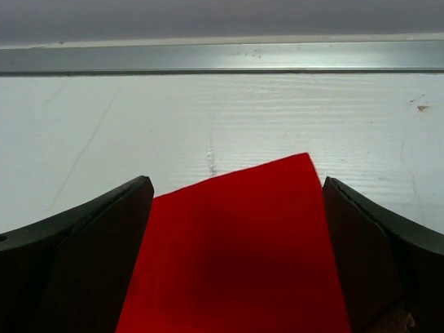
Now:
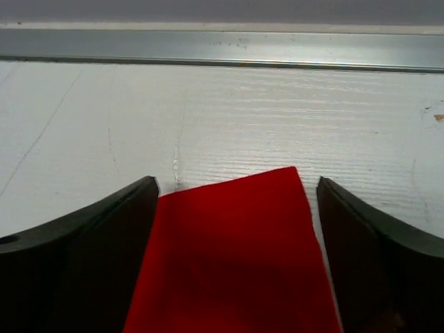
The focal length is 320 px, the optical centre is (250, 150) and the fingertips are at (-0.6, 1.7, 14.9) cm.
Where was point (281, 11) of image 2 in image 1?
[288, 25]
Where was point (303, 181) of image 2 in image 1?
[315, 165]
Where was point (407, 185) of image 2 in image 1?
[398, 164]
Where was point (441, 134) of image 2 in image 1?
[424, 121]
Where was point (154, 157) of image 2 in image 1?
[191, 151]
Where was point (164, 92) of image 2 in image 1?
[195, 97]
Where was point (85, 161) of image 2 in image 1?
[132, 157]
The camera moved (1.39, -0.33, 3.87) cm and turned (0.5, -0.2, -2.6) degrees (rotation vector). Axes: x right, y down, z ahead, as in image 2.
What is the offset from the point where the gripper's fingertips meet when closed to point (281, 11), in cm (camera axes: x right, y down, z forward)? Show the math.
Same point in image 1: (288, 25)
Lens distortion: small
With the camera's turn undone = (288, 25) rotated by (-0.5, 0.2, 2.6) degrees = (295, 30)
Parallax in y = 30 - 11 = 19 px
Pixels from centre = 30 - 150 = -120 px
Depth = (focal length * move down - pixels from centre * move ahead) / parallax = (320 * (-0.33) - (-120) * 3.87) / 19 = (-105.6 - (-464.4)) / 19 = 358.8 / 19 = 18.9 cm
Right of the camera = (x - centre x) * depth / focal length = (281 - 250) * 18.9 / 320 = 1.8 cm
Down from the camera = (y - centre y) * depth / focal length = (11 - 150) * 18.9 / 320 = -8.2 cm
Offset = (right, down, depth) - fingertips = (1.8, -8.2, 18.9) - (-0.6, 1.7, 14.9) = (2.4, -9.9, 4.0) cm
Between the fingers? no
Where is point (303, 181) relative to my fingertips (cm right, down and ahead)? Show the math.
Same point in image 1: (315, 165)
Lens distortion: small, but the point shifts too little to triangulate reliably
Depth by eye: about 15.7 cm
Right of the camera = (x - centre x) * depth / focal length = (303 - 250) * 15.7 / 320 = 2.6 cm
Down from the camera = (y - centre y) * depth / focal length = (181 - 150) * 15.7 / 320 = 1.5 cm
Offset = (right, down, depth) - fingertips = (2.6, 1.5, 15.7) - (-0.6, 1.7, 14.9) = (3.2, -0.2, 0.8) cm
Between the fingers? maybe
